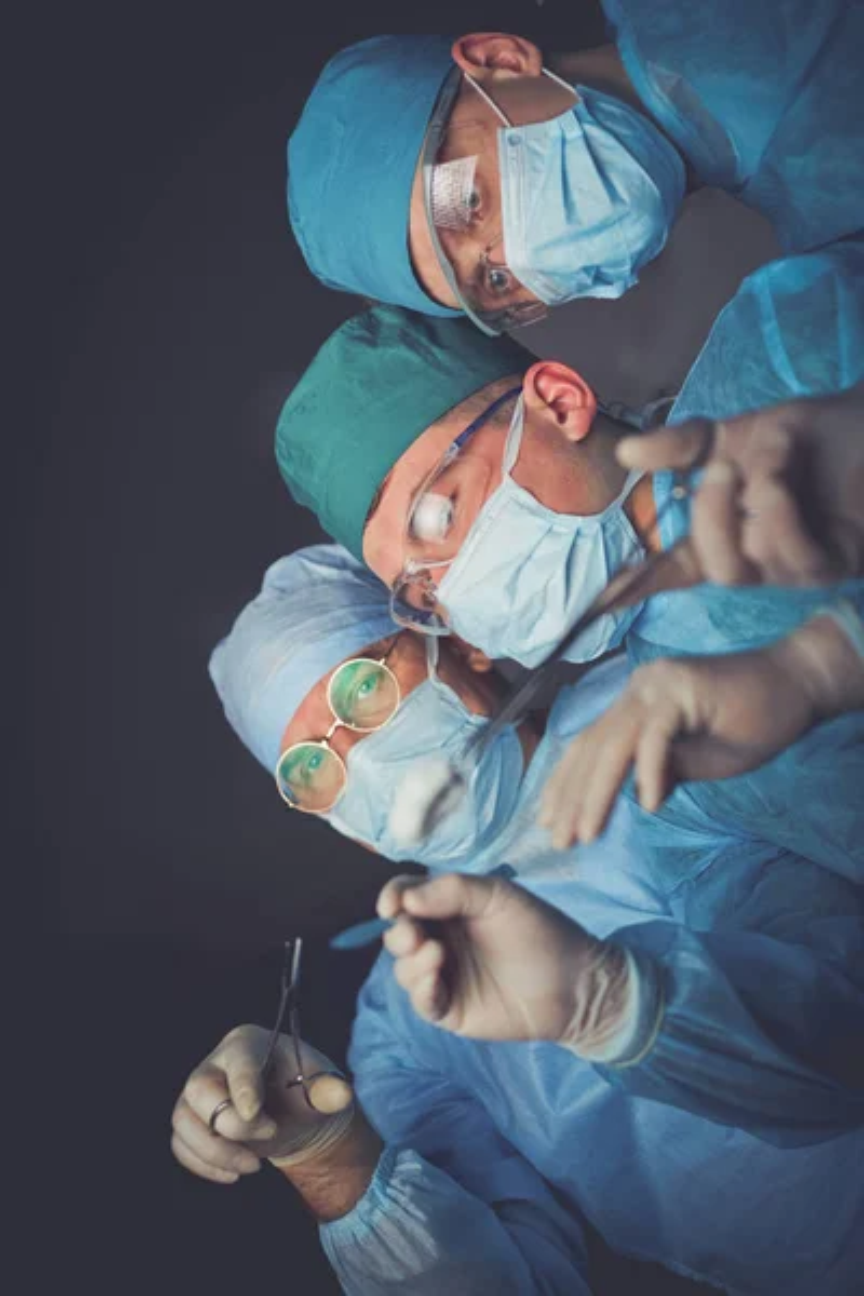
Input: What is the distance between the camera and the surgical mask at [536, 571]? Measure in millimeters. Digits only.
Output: 1195
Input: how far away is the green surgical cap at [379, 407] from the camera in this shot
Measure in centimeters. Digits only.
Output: 125.7
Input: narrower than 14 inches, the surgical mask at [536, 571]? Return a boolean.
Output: true
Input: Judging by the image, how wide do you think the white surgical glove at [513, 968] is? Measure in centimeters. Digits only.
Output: 8.2
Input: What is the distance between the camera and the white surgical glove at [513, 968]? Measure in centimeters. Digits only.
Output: 89.7
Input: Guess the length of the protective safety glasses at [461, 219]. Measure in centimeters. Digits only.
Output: 18.2
